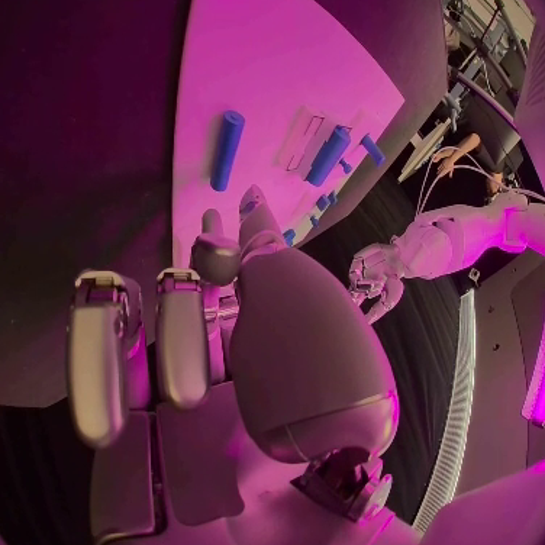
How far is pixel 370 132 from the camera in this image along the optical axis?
10.42 inches

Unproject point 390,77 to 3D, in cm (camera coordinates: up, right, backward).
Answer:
(20.4, 16.3, -18.3)

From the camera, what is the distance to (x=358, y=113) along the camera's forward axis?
0.207 meters

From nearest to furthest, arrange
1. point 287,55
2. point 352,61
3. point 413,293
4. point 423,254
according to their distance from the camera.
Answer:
point 287,55 → point 352,61 → point 423,254 → point 413,293

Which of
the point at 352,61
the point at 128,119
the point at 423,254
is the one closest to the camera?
the point at 128,119

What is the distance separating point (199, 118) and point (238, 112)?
2.9cm

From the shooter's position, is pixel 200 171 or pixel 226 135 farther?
pixel 200 171

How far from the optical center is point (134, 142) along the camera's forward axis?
82mm

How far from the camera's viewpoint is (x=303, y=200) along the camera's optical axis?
32.0 cm

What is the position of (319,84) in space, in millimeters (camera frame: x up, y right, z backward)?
(129, 44, -136)

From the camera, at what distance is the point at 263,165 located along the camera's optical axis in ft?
0.588

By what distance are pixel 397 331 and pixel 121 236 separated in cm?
152.1

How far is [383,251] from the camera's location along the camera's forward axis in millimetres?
386

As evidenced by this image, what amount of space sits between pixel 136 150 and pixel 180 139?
0.090 feet

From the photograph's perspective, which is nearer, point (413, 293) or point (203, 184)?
point (203, 184)

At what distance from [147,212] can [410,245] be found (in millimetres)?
443

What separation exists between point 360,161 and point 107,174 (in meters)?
0.398

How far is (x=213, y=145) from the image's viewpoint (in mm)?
123

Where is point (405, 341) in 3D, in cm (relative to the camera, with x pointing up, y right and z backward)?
(-40.3, 97.0, -121.4)

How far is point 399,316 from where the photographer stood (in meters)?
1.259

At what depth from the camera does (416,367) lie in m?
1.200

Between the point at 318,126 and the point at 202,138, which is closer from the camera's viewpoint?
the point at 202,138

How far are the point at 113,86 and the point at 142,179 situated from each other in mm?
55
